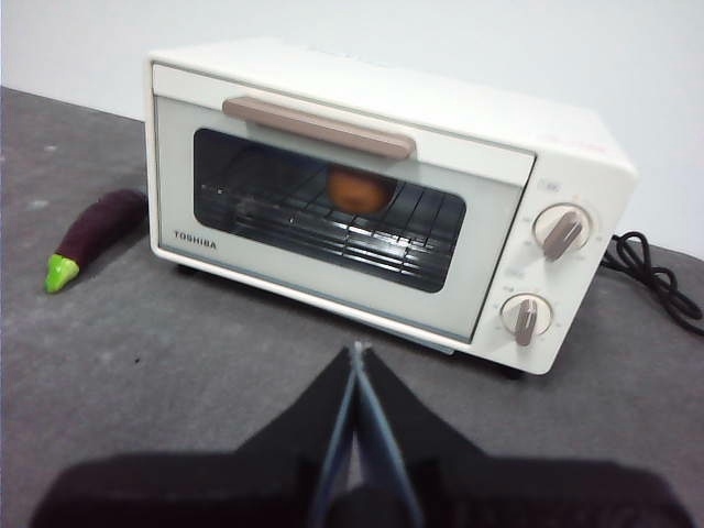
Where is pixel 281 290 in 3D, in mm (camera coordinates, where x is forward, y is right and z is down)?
(431, -69, 25)

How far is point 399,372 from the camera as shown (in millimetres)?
413

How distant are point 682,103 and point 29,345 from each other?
2.582ft

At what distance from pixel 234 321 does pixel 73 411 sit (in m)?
0.140

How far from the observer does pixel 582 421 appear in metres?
0.403

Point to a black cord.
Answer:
[649, 276]

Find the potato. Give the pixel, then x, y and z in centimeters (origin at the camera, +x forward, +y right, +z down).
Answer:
(358, 190), at (37.7, -0.2, -5.5)

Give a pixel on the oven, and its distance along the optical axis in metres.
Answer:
[331, 276], 0.417 metres

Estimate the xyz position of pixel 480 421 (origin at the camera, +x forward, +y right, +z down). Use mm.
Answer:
(381, 91, 122)

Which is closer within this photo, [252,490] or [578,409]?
[252,490]

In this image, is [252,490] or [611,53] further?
[611,53]

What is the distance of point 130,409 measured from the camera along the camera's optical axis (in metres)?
0.332

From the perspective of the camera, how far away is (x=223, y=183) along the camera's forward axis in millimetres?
406

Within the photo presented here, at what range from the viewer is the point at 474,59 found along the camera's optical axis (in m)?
0.697

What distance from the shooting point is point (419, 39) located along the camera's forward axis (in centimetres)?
70.1

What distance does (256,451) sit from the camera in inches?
3.09

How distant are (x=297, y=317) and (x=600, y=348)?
30.5cm

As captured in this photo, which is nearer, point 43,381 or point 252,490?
point 252,490

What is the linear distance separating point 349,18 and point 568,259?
0.523 metres

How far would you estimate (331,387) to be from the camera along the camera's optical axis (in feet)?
0.338
